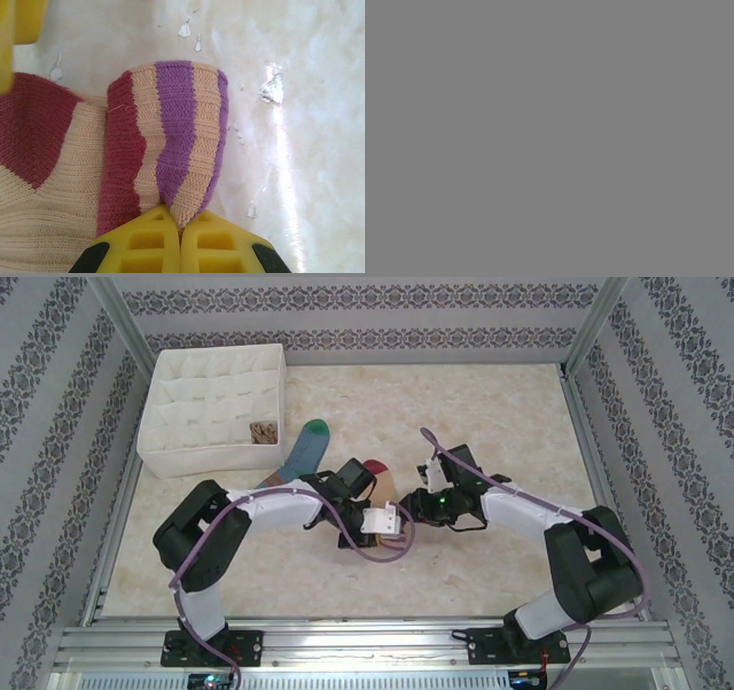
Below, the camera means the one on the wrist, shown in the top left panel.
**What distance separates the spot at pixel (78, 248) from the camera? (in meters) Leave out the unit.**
0.10

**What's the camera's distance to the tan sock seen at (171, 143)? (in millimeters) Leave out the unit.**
84

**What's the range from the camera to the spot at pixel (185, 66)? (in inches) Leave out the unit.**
3

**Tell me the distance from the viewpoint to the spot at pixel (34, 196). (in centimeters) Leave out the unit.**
10

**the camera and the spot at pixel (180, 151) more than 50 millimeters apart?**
Yes

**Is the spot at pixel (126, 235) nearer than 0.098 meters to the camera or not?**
Yes

